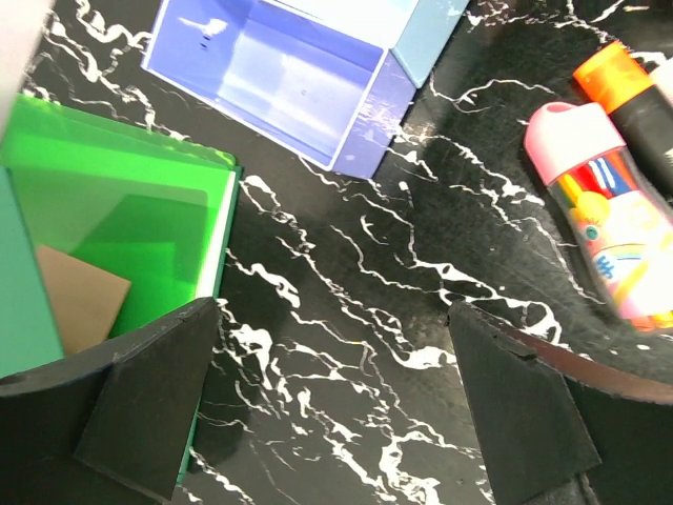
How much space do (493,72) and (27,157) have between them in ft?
1.569

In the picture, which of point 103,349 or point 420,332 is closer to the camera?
point 103,349

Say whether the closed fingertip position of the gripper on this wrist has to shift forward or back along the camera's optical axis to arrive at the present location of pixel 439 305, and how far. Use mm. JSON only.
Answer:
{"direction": "forward", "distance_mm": 133}

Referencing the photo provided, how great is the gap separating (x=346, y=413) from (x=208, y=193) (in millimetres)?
215

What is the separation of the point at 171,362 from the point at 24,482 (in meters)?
0.048

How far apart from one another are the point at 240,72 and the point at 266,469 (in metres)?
0.330

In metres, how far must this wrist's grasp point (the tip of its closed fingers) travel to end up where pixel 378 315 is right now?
0.155

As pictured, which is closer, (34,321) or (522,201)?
(34,321)

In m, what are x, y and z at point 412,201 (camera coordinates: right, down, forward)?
(0.053, -0.039, 0.289)

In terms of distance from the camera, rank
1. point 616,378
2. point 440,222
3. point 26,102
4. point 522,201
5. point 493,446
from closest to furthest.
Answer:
point 616,378
point 493,446
point 522,201
point 440,222
point 26,102

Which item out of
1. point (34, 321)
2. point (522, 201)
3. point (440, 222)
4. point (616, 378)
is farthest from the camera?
point (440, 222)

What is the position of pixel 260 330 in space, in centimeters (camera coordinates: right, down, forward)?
(-6.4, 6.1, 33.9)

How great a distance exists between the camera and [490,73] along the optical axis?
0.268m

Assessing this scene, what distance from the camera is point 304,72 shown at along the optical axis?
316 mm

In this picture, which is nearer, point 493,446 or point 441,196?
point 493,446

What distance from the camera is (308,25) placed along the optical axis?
259 millimetres

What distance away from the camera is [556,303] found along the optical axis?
254 millimetres

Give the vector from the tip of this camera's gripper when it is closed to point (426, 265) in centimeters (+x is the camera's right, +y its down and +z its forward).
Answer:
(6.3, -1.3, 13.6)

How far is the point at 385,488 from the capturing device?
0.298m

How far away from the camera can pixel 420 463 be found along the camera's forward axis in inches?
11.33

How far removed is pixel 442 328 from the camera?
28.1cm

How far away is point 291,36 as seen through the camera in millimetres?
319

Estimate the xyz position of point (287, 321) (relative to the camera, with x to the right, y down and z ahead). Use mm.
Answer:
(-40, 52, 329)

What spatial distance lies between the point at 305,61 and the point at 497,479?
30.3 cm

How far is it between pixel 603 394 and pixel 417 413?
23.9 centimetres

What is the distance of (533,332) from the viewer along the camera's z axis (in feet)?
0.850

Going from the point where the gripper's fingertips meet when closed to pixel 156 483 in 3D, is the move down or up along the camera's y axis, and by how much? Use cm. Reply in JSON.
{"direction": "down", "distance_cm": 3.8}
